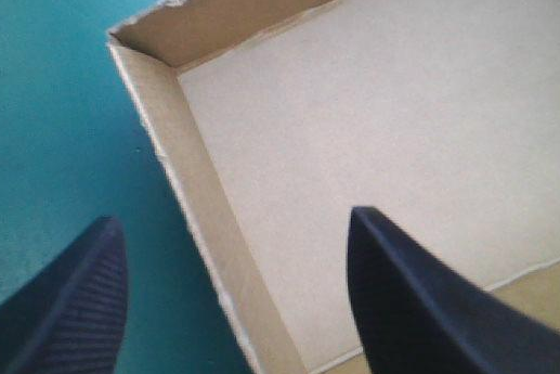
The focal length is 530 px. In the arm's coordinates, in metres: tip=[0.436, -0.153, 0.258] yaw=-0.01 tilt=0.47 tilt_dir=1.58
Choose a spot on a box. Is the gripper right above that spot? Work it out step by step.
Box: at (381, 60)
Where the gripper would land: (237, 202)
Error right in the image ~ 0.083 m
Error up in the image ~ 0.076 m
Image right, in the arm's axes = (cos(yaw), sin(yaw)) = (cos(-0.01), sin(-0.01)) = (1.000, -0.010)
Image up, in the arm's axes = (-sin(yaw), cos(yaw)) = (0.010, 1.000)
Move = error right * image right + error up * image up = 0.083 * (1.000, -0.010) + 0.076 * (0.010, 1.000) = (0.084, 0.075) m
Target = tip + move = (0.436, -0.153) + (0.084, 0.075) = (0.520, -0.078) m
Length of the move = sqrt(0.084**2 + 0.075**2) = 0.113 m
Lined up (within 0.02 m)? 0.113 >= 0.02, so no
